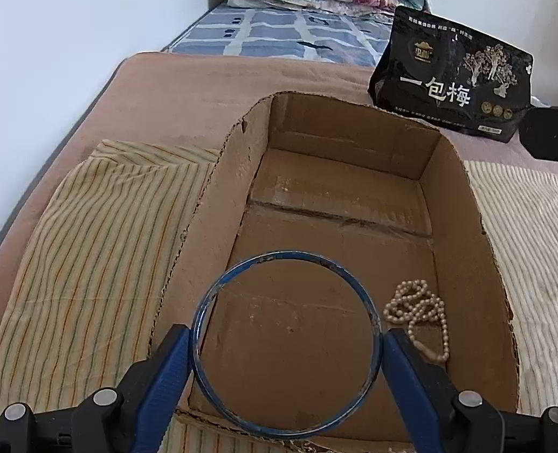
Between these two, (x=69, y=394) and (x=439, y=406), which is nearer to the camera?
(x=439, y=406)

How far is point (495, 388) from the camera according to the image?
0.129m

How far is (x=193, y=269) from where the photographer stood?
16.6 cm

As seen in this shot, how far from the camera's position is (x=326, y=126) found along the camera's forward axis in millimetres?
292

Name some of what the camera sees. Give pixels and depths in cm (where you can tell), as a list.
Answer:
- blue bangle (284,262)
- open cardboard box (225,176): 21.2 cm
- black snack bag (452,79): 37.0 cm
- striped cloth (90,251): 22.0 cm
- pearl necklace (419,316)

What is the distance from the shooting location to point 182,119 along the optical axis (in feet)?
1.174

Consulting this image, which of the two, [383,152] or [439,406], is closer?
[439,406]

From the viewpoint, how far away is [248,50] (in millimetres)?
583

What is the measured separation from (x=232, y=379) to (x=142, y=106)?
346mm

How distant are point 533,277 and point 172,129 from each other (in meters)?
0.396

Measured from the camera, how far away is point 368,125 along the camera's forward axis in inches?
11.15

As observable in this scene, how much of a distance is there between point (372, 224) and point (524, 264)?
16.0 cm

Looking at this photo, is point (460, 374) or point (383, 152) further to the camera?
point (383, 152)

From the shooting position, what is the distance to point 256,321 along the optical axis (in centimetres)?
19.6

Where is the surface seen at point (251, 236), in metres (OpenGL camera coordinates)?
(-0.020, -0.007, -0.240)

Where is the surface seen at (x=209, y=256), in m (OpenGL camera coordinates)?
(-0.040, -0.017, -0.188)

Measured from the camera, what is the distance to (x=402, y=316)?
7.98 inches

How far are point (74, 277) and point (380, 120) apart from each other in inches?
11.00
